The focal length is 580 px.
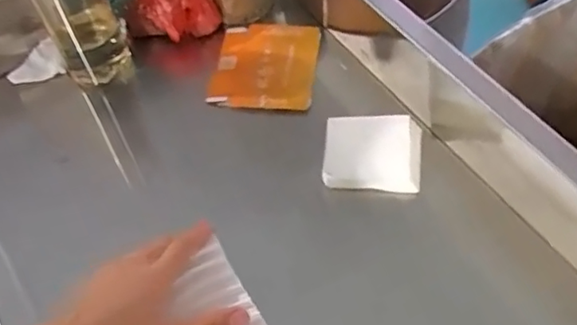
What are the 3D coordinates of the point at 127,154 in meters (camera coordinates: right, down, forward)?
(-0.211, -0.010, 0.777)

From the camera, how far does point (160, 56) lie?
81.5 cm

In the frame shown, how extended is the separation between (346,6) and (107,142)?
0.394 meters

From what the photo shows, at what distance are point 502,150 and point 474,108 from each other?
5.7 centimetres

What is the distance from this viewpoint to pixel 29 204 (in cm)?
78.8

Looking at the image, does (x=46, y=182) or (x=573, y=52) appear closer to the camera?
(x=46, y=182)

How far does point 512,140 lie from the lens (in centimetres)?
65.6

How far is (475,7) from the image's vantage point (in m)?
2.374

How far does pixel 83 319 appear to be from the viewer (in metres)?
0.417

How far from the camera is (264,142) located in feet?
2.358

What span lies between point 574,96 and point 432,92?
0.491 meters

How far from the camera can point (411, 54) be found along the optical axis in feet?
2.395

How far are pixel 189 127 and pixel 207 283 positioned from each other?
31.5cm

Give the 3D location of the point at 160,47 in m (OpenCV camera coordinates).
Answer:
(-0.176, -0.158, 0.816)

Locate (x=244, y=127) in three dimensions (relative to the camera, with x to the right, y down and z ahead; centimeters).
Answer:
(-5.5, -4.3, 73.3)

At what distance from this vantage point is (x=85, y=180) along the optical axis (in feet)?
2.526

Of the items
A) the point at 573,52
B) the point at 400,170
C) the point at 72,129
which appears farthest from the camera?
the point at 573,52

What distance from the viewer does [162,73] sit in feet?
2.601

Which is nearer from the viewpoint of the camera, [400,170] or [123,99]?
[400,170]

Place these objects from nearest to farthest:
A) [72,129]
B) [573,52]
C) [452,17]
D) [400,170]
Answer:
[400,170] → [72,129] → [573,52] → [452,17]

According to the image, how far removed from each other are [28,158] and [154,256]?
0.371m

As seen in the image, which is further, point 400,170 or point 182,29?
point 182,29

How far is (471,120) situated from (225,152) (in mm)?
303
